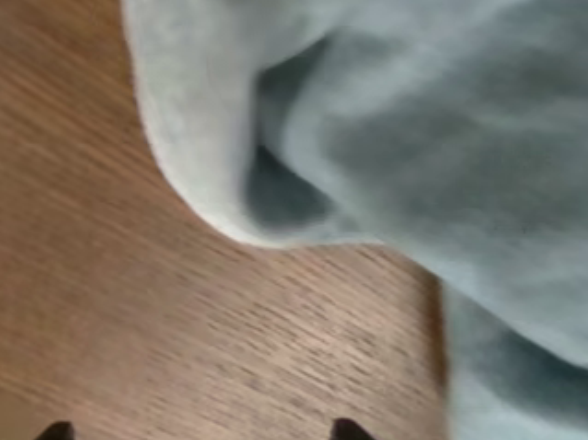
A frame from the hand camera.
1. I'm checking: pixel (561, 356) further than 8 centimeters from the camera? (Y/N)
Y.
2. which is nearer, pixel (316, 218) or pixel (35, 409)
pixel (316, 218)
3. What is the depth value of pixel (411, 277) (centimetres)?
13.9
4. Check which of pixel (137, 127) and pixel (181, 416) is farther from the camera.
pixel (181, 416)
